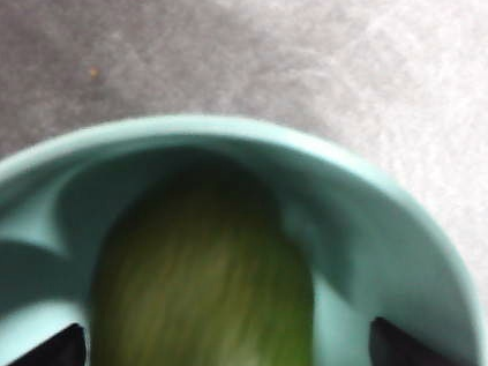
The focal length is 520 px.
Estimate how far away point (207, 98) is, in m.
0.137
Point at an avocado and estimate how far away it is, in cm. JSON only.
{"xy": [203, 336], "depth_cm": 9.7}
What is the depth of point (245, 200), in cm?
11.6
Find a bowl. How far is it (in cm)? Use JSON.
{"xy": [370, 210], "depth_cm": 12.5}
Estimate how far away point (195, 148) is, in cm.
12.2
